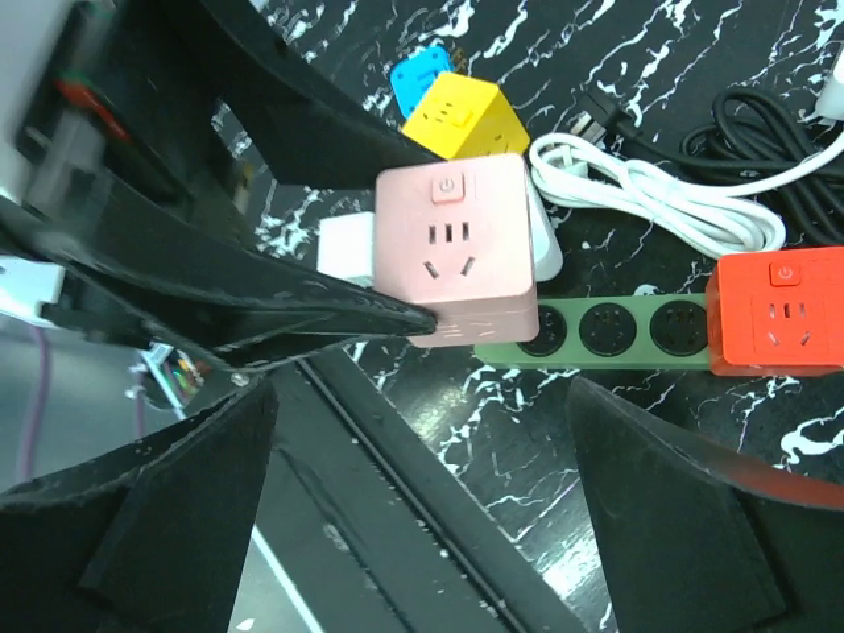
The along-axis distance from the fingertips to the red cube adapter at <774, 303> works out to 4 inches.
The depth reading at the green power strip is 14 inches.
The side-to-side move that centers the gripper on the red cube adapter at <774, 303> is 7 inches right.
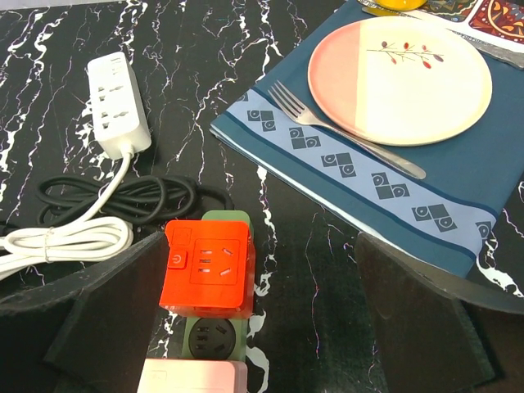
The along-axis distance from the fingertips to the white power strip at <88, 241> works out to 3 inches.
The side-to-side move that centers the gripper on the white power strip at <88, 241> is 6 inches left.
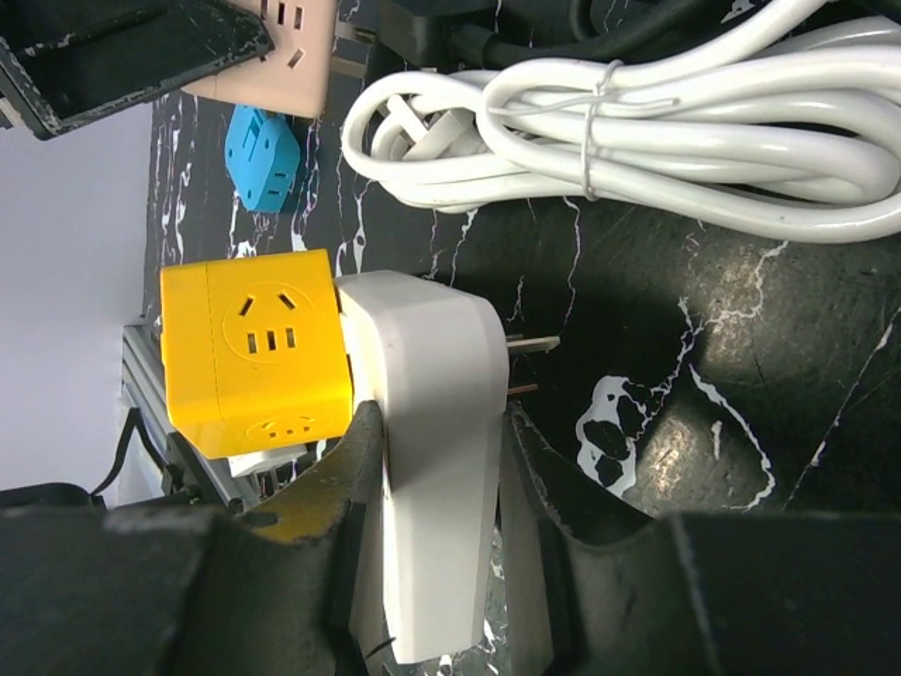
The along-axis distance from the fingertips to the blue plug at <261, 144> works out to 8 inches.
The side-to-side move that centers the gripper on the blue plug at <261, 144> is 4 inches left.
